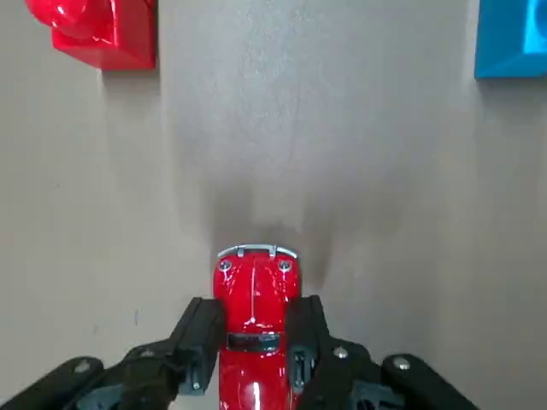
Operator: Please tell me the depth of the red car near (255,295) as seen from the camera.
Robot: Looks like 14.4 centimeters.
Operator: Measure how far the red car near (255,295) and the spot at (324,22) are from each other.
Robot: Around 14.1 centimeters, point to point.
Operator: Tell me the distance from the camera to the spot at (244,336).
Robot: It's roughly 14.0 centimeters from the lens.
Operator: What's the depth to the spot at (102,222)?
Robot: It's 19.0 centimeters away.
Operator: Tell me the distance from the camera to the spot at (262,266).
Robot: Looks like 14.7 centimeters.
